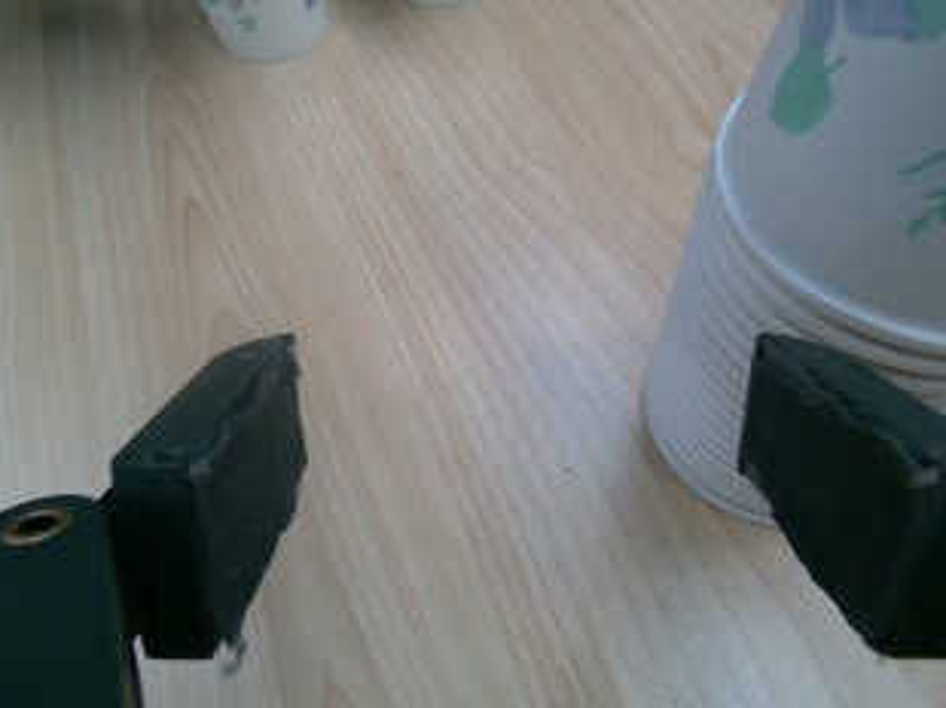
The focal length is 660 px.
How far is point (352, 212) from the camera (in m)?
0.249
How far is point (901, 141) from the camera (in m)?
0.081
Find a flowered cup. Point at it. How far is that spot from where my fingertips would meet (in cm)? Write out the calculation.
Where the fingertips would meet: pixel (520, 392), depth ≈ 11.2 cm
Flowered cup: pixel (267, 10), depth ≈ 28.4 cm
Forward = object depth - fingertip depth = 28.4 - 11.2 = 17.2 cm
Right of the fingertips ≈ -9.5 cm
Down from the fingertips ≈ -15.2 cm
Total distance = sqrt(forward^2 + right^2 + down^2) = sqrt(17.2^2 + (-9.5)^2 + (-15.2)^2) = 24.8 cm
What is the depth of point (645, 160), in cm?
24.9
